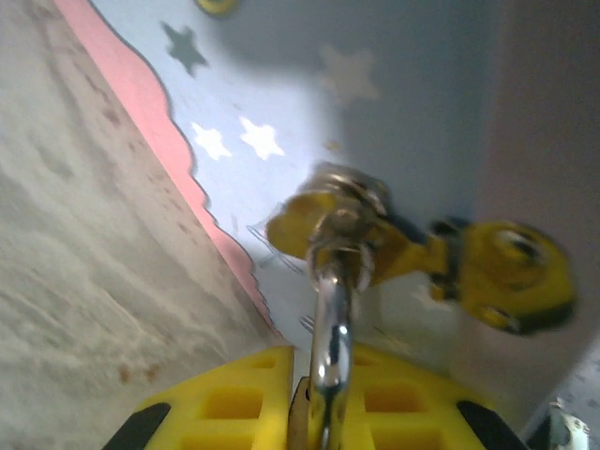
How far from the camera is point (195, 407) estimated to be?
2.50 inches

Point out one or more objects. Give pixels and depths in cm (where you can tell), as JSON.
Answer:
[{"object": "padlock", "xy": [323, 230], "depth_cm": 6.6}, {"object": "star-printed pastel tin", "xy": [394, 84]}]

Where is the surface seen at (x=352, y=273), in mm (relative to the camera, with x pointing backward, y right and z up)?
(-64, 9, -8)

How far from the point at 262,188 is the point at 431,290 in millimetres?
36

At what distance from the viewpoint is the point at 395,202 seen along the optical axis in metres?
0.058

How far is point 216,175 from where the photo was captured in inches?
2.96

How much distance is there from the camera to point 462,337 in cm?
6.4

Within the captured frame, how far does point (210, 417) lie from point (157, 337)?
3.2cm

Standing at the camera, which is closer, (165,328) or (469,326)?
(469,326)

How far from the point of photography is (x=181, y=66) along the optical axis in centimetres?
6.0

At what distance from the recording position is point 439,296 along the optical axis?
6.2 cm

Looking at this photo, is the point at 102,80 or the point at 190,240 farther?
the point at 190,240

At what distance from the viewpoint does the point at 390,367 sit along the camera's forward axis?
75mm

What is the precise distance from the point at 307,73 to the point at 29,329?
63mm

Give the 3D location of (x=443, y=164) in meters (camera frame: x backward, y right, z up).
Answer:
(-0.049, 0.020, 0.008)

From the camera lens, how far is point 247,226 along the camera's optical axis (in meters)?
0.081

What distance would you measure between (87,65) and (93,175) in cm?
1.8
